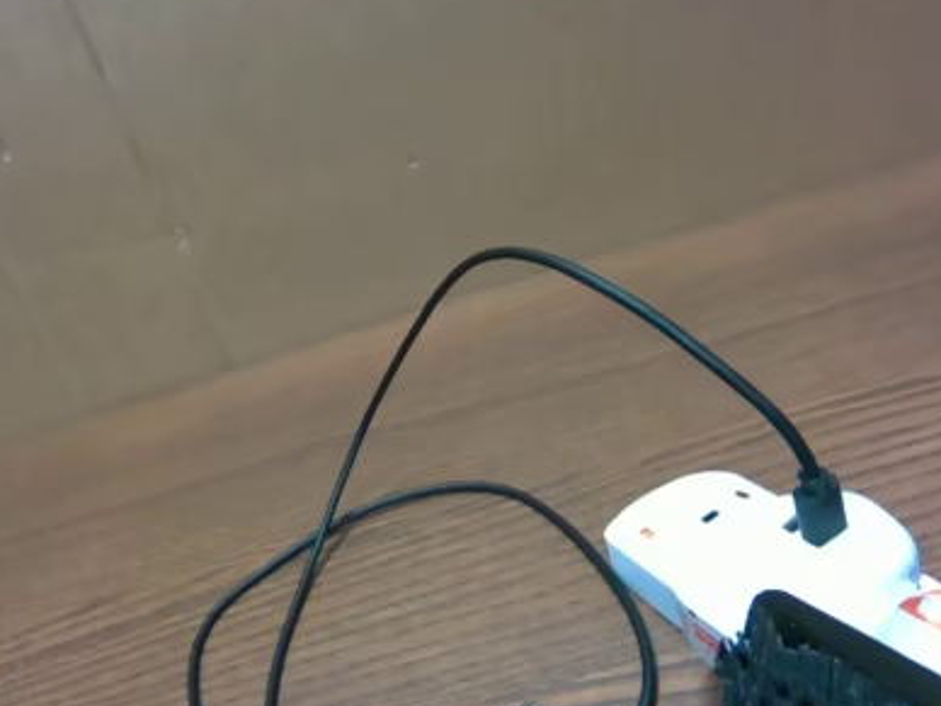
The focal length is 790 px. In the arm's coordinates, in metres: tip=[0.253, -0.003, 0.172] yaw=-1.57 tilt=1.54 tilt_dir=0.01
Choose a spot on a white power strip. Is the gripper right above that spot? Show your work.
White power strip: at (704, 544)
Going straight down, the gripper lands: below the image
Gap right in the image ≈ 0.077 m
Gap up in the image ≈ 0.154 m
Image right, in the arm's axes = (cos(yaw), sin(yaw)) = (cos(-1.57), sin(-1.57)) = (0.001, -1.000)
Image up, in the arm's axes = (-sin(yaw), cos(yaw)) = (1.000, 0.001)
Move = gap right · image right + gap up · image up = 0.077 · (0.001, -1.000) + 0.154 · (1.000, 0.001) = (0.154, -0.077) m
New position = tip + move = (0.253, -0.003) + (0.154, -0.077) = (0.407, -0.080) m
Length of the move = √(0.154² + (-0.077)²) = 0.172 m
Lined up (within 0.02 m)? 0.172 ≥ 0.02, so no
